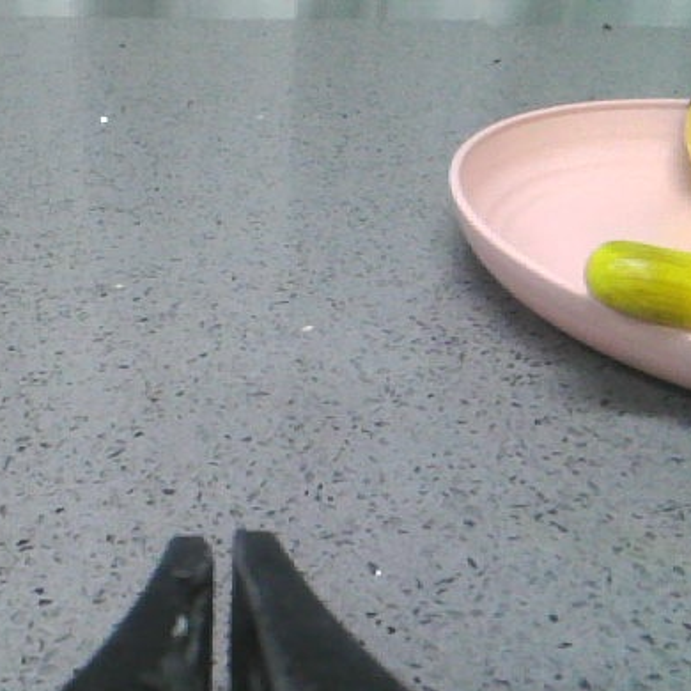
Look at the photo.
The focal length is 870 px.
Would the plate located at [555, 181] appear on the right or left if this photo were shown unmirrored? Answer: right
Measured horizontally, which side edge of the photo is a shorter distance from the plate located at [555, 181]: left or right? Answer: right
